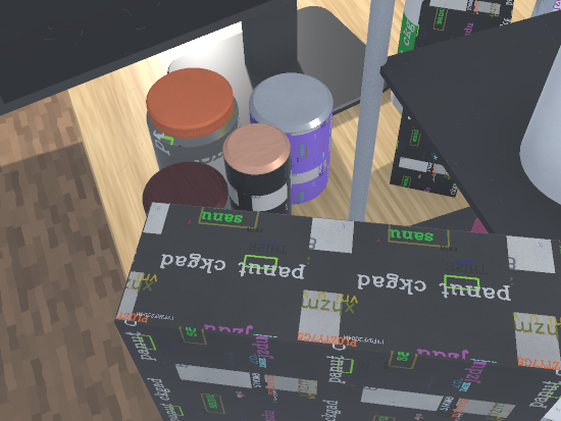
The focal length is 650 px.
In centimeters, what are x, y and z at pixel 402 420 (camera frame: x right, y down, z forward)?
(5.4, 9.4, 29.2)

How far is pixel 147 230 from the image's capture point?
0.272m

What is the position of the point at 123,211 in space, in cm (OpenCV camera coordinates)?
(-15.4, 0.1, 63.6)

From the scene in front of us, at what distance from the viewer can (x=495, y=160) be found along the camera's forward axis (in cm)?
37.1

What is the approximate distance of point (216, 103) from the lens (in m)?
0.532

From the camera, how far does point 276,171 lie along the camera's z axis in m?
0.499

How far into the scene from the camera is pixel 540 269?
0.257 meters

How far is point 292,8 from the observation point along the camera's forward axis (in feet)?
2.253

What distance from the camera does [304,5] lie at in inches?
32.36

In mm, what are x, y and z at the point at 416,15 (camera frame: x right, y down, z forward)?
(127, -182, 607)

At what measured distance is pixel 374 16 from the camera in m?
0.390

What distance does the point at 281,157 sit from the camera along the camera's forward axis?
49.7 centimetres
